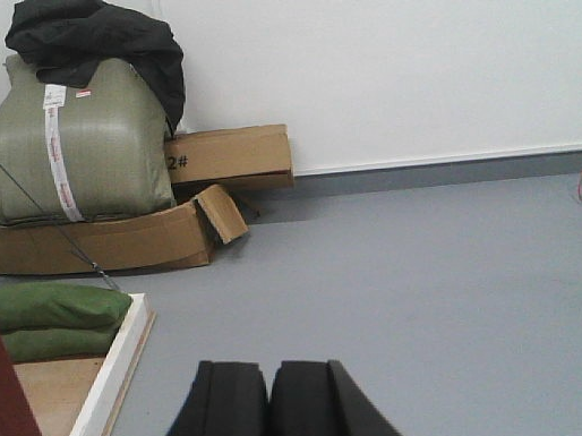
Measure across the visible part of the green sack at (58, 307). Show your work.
Physical size ≈ 13.6 cm
Edge pixels: (57, 282), (59, 327)
Size in the image = sqrt((59 - 57)^2 + (327 - 282)^2) = 45 px
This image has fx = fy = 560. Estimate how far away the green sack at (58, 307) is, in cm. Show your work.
Distance = focal length * physical size / size in the image = 560 * 13.6 / 45 = 169.2 cm
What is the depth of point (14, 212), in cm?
189.7
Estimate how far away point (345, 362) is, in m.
1.419
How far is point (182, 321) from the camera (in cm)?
177.8
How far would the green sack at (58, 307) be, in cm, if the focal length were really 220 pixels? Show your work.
Distance = focal length * physical size / size in the image = 220 * 13.6 / 45 = 66.5 cm
